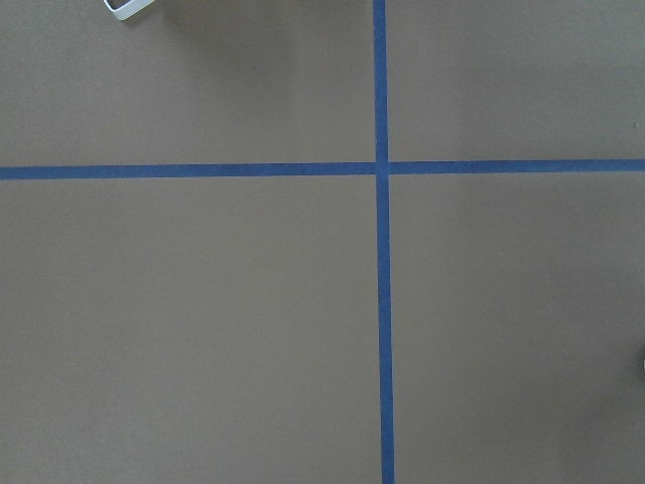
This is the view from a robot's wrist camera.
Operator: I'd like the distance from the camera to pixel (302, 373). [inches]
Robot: The camera is 14.6 in from pixel (302, 373).
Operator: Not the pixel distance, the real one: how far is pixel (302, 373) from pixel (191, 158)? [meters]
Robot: It comes to 0.191 m.
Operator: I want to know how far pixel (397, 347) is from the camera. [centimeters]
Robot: About 37.2 cm.
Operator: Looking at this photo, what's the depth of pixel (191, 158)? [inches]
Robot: Close to 14.6 in.
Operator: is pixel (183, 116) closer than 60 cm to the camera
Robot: Yes.
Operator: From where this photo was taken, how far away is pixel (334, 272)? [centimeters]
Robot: Pixel (334, 272) sits about 37.1 cm away.
